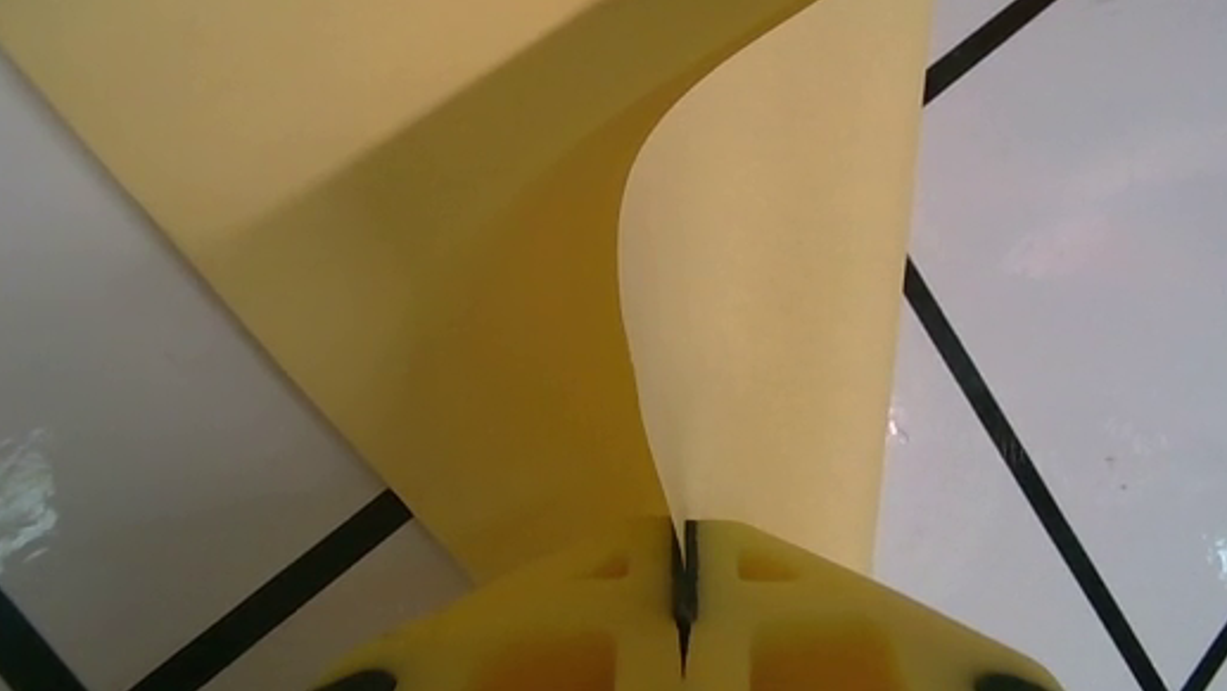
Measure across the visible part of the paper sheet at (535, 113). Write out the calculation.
Real size ≈ 9.9 cm
Edges: (62, 113), (917, 113)
Size in pixels = 917 - 62 = 855 px
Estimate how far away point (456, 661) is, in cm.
6.7
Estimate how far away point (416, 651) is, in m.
0.07
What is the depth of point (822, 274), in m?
0.12
